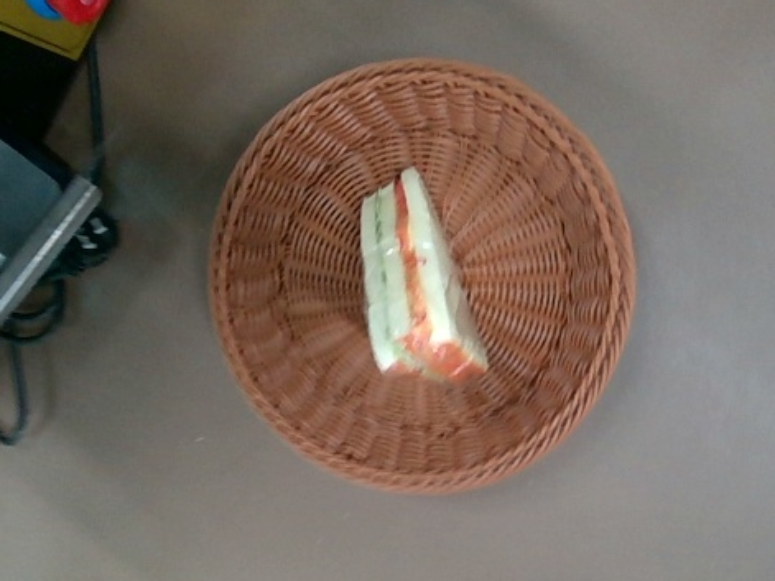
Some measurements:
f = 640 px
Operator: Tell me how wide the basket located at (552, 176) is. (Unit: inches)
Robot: 11.4 inches.
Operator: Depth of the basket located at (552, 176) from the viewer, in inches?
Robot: 16.9 inches.
